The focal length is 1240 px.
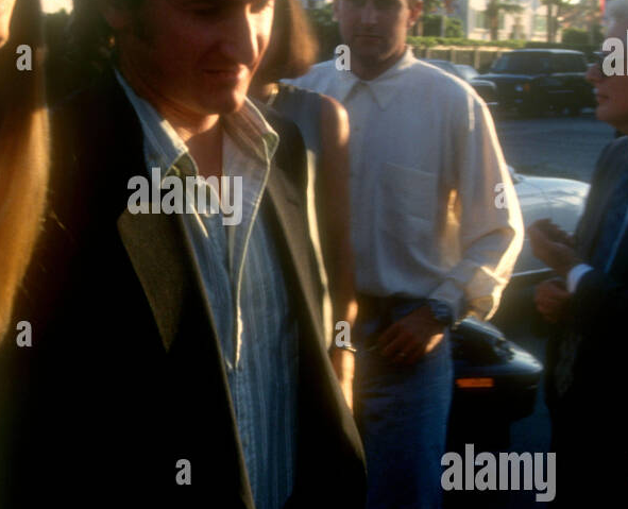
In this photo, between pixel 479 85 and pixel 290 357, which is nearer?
pixel 290 357

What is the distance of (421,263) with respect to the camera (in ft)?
12.4

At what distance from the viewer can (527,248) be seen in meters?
7.78

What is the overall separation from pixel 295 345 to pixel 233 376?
0.15 meters

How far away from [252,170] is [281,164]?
0.17ft

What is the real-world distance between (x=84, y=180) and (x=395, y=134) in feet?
6.70

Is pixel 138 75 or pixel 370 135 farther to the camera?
pixel 370 135

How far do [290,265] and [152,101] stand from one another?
13.7 inches

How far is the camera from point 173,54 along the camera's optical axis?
1932 millimetres

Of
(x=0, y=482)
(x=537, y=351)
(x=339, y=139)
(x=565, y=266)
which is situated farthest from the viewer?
(x=537, y=351)

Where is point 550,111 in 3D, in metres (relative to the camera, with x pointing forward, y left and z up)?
(34.80, -6.45, 3.94)

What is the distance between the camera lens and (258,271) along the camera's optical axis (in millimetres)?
2010

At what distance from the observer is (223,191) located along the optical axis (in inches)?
79.8

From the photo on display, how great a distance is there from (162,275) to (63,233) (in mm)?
188

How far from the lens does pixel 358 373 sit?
12.2 feet

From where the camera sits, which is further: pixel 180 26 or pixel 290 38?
pixel 290 38

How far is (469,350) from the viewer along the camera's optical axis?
552 centimetres

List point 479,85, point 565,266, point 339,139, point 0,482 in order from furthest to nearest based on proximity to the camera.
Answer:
1. point 479,85
2. point 565,266
3. point 339,139
4. point 0,482

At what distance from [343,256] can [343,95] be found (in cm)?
140

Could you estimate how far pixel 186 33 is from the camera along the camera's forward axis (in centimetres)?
191

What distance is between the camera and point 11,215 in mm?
1757

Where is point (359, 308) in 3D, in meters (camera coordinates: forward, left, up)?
(3.79, -0.14, -0.16)

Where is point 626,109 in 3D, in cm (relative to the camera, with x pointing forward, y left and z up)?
(320, -78, 36)
